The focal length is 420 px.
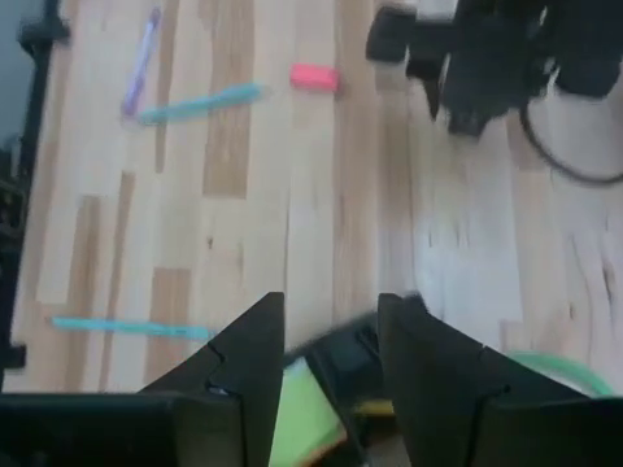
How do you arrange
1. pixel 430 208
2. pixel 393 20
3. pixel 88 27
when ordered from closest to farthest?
pixel 393 20, pixel 430 208, pixel 88 27

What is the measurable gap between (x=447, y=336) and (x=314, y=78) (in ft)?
1.342

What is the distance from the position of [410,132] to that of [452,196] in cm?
7.8

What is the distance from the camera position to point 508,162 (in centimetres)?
42.8

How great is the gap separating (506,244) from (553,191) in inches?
2.84

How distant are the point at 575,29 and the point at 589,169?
0.777 feet

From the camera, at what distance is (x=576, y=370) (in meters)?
0.388

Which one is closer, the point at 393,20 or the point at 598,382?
the point at 393,20

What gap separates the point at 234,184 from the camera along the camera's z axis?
431mm

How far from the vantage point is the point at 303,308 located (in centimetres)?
40.4

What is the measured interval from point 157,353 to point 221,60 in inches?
12.44

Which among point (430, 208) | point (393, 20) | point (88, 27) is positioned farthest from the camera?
point (88, 27)

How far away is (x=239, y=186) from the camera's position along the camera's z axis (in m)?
0.430

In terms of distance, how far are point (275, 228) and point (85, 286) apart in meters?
0.201

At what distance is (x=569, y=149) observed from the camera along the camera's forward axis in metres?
0.430

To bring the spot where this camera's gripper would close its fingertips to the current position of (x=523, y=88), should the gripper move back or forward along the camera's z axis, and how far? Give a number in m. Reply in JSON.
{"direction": "forward", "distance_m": 0.176}

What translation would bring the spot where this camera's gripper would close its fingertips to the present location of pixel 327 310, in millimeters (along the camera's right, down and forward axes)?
(9, 54, 294)

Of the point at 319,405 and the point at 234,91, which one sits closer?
the point at 319,405

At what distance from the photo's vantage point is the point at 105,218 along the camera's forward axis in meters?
0.426

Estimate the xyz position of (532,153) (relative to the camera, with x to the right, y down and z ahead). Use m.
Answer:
(0.220, -0.079, 0.429)

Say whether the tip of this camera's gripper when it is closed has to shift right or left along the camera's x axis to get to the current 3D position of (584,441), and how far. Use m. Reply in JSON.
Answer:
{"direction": "right", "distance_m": 0.021}

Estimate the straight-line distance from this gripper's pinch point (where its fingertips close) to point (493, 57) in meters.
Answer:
0.254

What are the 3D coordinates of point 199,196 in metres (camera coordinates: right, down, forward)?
(-0.116, -0.038, 0.429)

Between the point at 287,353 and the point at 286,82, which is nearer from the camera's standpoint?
the point at 287,353

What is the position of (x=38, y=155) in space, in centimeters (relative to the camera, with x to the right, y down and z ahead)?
(-29.7, -8.5, 44.2)

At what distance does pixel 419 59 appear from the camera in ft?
1.130

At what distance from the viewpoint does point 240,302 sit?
0.406 metres
